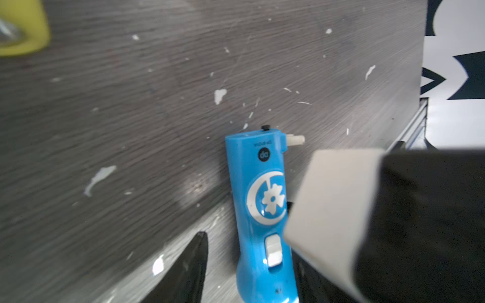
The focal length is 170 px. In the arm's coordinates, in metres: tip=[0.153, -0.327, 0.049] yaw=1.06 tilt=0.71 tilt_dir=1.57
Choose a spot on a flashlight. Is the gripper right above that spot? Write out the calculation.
Flashlight: at (259, 210)
Going straight down, the gripper lands at: (244, 238)
Offset right in the image ≈ 0.007 m
Offset up in the image ≈ 0.016 m
Image right, in the arm's axes = (cos(yaw), sin(yaw)) = (cos(1.06), sin(1.06)) = (0.489, 0.872)
Image up, in the arm's axes = (-sin(yaw), cos(yaw)) = (-0.872, 0.489)
Move = offset right * image right + offset up * image up = 0.007 * (0.489, 0.872) + 0.016 * (-0.872, 0.489) = (-0.011, 0.014) m
Target = tip + move = (0.153, -0.327) + (-0.011, 0.014) = (0.142, -0.313) m
Length of the move = sqrt((-0.011)^2 + 0.014^2) = 0.018 m
Lined up (within 0.02 m)? 0.018 < 0.02, so yes
